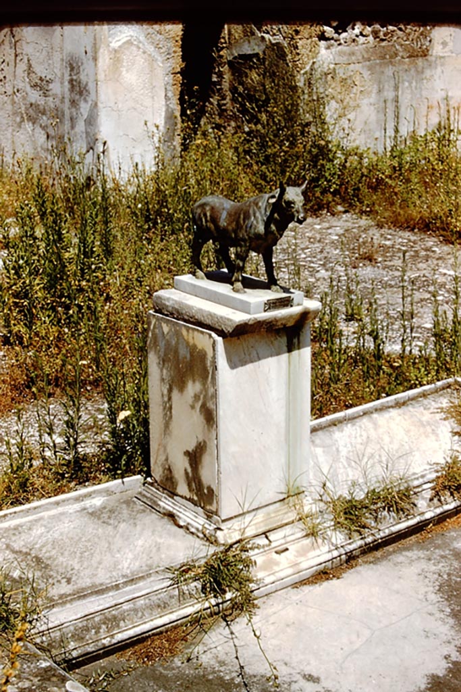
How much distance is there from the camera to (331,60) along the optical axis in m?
9.03

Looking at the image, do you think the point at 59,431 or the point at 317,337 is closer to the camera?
the point at 59,431

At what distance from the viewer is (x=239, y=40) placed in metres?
9.06

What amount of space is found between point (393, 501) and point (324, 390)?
1.14m

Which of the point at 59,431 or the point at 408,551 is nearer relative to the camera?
the point at 408,551

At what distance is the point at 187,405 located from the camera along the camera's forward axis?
3.49 m

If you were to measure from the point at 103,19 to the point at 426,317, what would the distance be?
5692 mm

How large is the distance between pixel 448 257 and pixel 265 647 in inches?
200

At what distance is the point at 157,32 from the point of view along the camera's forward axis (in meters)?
8.01

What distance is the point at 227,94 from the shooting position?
9.31 metres

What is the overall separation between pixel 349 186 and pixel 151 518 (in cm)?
593

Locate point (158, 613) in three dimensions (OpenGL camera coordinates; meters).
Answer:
(-0.27, -1.00, -3.07)

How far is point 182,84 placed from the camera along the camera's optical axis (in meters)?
8.73

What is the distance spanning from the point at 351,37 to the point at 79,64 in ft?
10.4

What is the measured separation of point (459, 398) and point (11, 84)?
219 inches

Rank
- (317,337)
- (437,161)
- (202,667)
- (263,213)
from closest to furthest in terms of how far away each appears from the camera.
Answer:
(202,667) < (263,213) < (317,337) < (437,161)

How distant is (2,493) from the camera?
3.76m

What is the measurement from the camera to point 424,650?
2.97 metres

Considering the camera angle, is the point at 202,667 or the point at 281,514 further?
the point at 281,514

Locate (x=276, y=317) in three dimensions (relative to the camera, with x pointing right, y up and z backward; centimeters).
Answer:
(19, 12, -335)

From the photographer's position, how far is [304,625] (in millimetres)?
3143

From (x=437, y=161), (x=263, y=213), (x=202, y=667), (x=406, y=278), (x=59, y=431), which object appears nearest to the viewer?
(x=202, y=667)

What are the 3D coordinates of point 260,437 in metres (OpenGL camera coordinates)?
(0.13, -0.39, -3.50)
